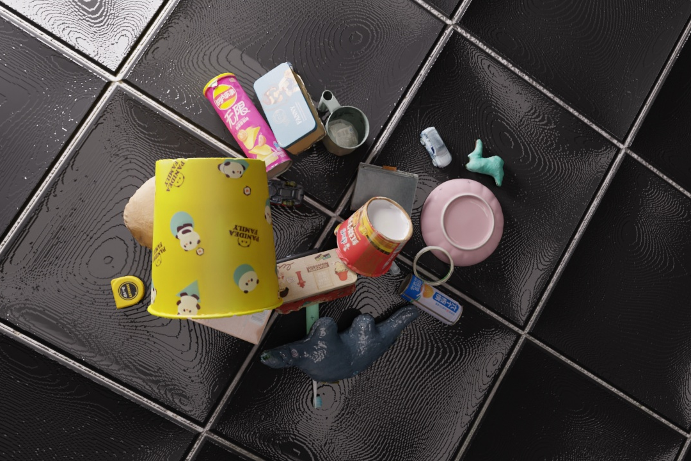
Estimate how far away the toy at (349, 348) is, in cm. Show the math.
Endpoints: (259, 356), (399, 336)
Physical size: about 27.7 cm
Size in pixels = sqrt((399 - 259)^2 + (356 - 336)^2) = 141 px
Focal length: about 590 px
Depth = focal length * physical size / size in pixels = 590 * 27.7 / 141 = 115.9 cm
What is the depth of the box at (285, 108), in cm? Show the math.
Endpoints: (271, 70), (308, 149)
Physical size: about 16.9 cm
Size in pixels = sqrt((308 - 271)^2 + (149 - 70)^2) = 87 px
Depth = focal length * physical size / size in pixels = 590 * 16.9 / 87 = 114.6 cm
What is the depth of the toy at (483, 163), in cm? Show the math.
Endpoints: (467, 155), (503, 174)
Physical size: about 9.0 cm
Size in pixels = sqrt((503 - 467)^2 + (174 - 155)^2) = 41 px
Depth = focal length * physical size / size in pixels = 590 * 9.0 / 41 = 129.5 cm
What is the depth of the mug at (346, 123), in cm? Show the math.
Endpoints: (330, 90), (330, 153)
Physical size: about 12.5 cm
Size in pixels = 153 - 90 = 63 px
Depth = focal length * physical size / size in pixels = 590 * 12.5 / 63 = 117.1 cm
